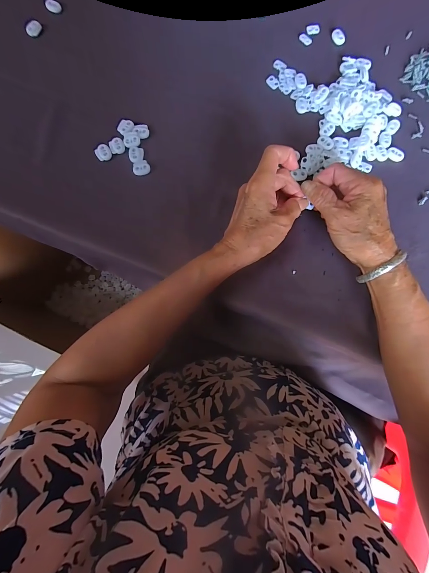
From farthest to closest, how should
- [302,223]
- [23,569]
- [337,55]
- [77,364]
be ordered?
[337,55] → [302,223] → [77,364] → [23,569]

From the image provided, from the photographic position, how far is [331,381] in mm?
373

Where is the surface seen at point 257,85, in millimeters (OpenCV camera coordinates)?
(62, -285, 369)

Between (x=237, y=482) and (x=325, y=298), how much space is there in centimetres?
22.0

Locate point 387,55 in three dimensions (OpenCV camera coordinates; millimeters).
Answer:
(252, -336, 380)

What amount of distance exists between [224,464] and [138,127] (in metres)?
0.401

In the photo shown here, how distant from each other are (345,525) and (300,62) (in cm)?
53.1

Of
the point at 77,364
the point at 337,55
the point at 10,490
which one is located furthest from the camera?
the point at 337,55

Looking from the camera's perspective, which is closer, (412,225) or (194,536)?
(194,536)

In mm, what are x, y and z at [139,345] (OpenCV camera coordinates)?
(-78, 61, 270)

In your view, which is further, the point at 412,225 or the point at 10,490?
the point at 412,225

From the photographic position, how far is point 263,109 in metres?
0.365

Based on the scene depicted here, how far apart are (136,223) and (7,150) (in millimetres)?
206

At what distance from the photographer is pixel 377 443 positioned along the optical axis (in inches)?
14.62

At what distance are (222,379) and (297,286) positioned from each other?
0.492ft

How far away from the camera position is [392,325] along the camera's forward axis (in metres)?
0.279

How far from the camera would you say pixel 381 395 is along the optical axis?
0.354 meters

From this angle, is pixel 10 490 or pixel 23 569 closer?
pixel 23 569

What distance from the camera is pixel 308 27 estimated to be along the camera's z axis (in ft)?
1.260

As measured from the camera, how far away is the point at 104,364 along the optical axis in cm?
26.6

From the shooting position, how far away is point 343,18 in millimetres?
389

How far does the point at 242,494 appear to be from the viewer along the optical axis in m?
0.183

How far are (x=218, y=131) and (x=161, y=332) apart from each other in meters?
0.282
